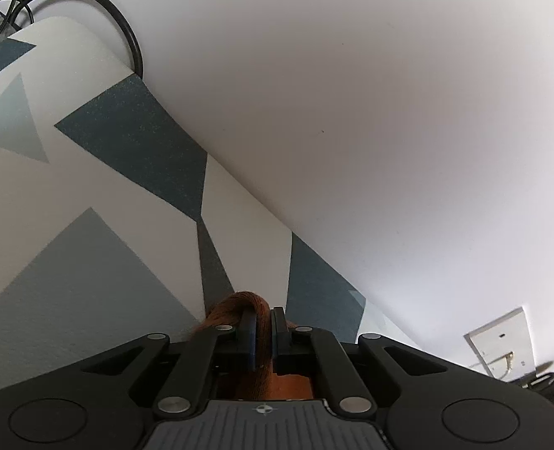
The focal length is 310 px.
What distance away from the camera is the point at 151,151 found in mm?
182

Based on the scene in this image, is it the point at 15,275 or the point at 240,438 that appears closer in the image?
the point at 240,438

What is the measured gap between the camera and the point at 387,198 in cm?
24.2

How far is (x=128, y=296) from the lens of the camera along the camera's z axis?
129 millimetres

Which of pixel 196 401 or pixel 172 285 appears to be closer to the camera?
pixel 196 401

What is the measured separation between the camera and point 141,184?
0.17m

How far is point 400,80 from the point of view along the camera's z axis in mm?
182

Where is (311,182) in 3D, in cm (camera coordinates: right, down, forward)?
(2.7, -3.3, 24.1)

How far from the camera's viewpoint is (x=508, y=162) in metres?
0.20

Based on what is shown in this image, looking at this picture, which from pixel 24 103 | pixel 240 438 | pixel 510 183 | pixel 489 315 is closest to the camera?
pixel 240 438

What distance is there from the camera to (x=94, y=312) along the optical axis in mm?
113

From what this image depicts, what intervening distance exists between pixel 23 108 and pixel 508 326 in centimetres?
54.9

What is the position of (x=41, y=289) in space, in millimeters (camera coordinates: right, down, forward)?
(-97, 26, 100)

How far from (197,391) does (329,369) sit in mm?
34

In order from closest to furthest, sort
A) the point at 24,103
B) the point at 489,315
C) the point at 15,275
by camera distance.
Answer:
the point at 15,275, the point at 24,103, the point at 489,315

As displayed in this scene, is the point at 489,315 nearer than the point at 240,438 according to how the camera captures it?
No

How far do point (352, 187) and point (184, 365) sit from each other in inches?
7.79

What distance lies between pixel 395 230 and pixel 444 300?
0.13 m

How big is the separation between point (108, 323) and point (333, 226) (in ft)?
0.65

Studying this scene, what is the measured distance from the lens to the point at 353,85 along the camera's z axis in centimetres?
19.0

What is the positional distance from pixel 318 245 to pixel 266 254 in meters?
0.07

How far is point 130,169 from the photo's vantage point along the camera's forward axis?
165 millimetres

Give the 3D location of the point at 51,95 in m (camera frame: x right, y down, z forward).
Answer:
(-0.132, -0.079, 0.137)
